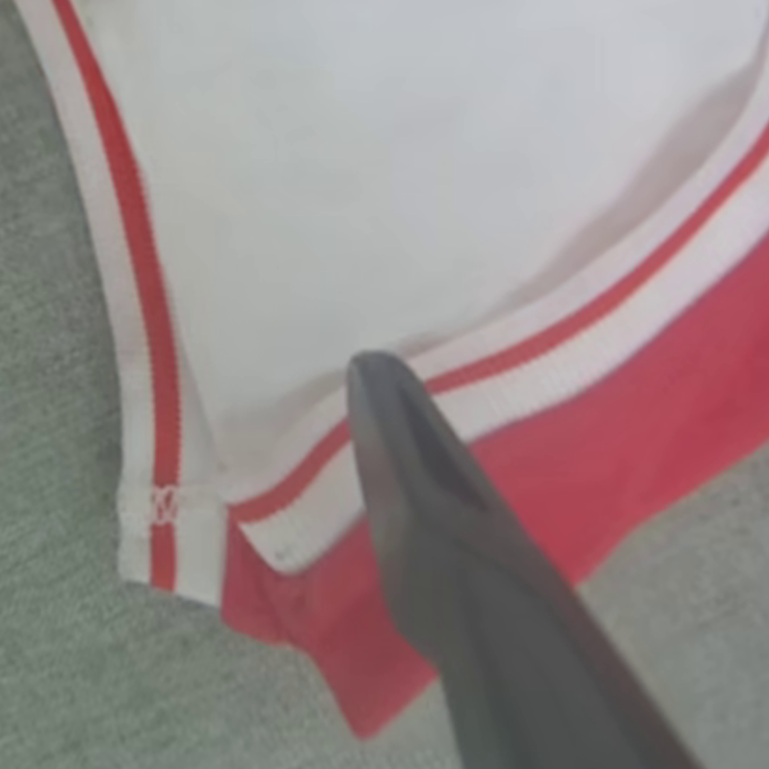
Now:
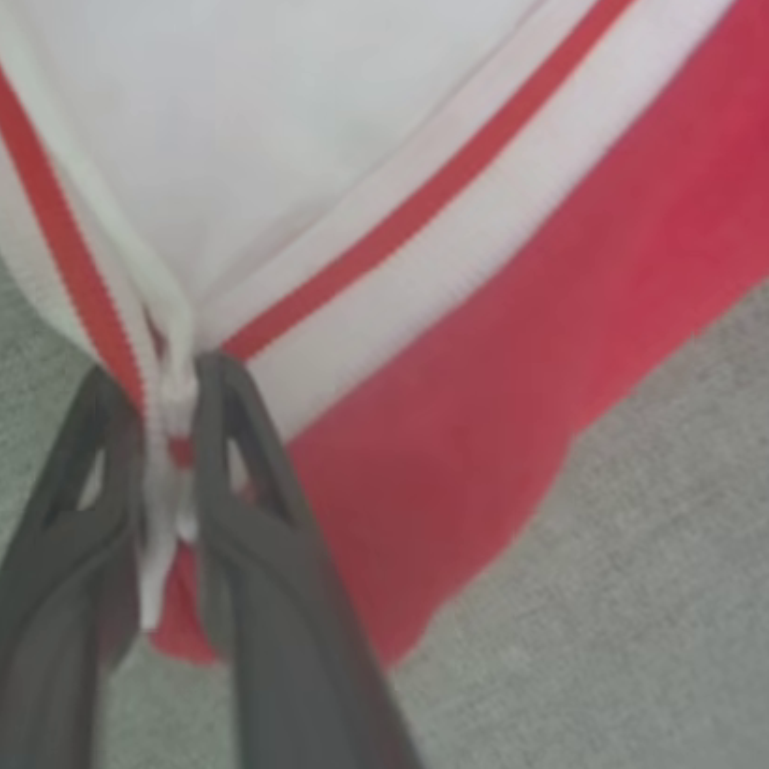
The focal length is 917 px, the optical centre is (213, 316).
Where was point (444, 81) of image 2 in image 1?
[538, 235]
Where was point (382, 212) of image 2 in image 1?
[477, 344]
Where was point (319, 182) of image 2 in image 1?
[424, 314]
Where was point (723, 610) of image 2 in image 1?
[734, 708]
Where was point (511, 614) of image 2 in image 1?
hidden
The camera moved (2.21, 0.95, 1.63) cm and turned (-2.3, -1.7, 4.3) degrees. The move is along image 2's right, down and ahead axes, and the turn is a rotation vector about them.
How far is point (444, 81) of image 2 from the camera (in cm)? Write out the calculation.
In image 1: (538, 235)
Lens distortion: small
Corrected for the turn = (538, 235) rotated by (2.3, 1.7, -4.3) degrees = (562, 171)
Disparity in x = 562 - 444 = 118 px
Pixels from centre = 562 - 213 = 349 px
Depth = (focal length * move right - pixels from centre * move ahead) / disparity = (917 * 2.21 - 349 * 1.63) / 118 = (2026.57 - 568.87) / 118 = 1457.7 / 118 = 12.4 cm
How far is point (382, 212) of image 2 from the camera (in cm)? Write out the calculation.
In image 1: (477, 344)
Lens distortion: small
Corrected for the turn = (477, 344) rotated by (2.3, 1.7, -4.3) degrees = (507, 286)
Disparity in x = 507 - 382 = 125 px
Pixels from centre = 507 - 213 = 294 px
Depth = (focal length * move right - pixels from centre * move ahead) / disparity = (917 * 2.21 - 294 * 1.63) / 125 = (2026.57 - 479.22) / 125 = 1547.35 / 125 = 12.4 cm
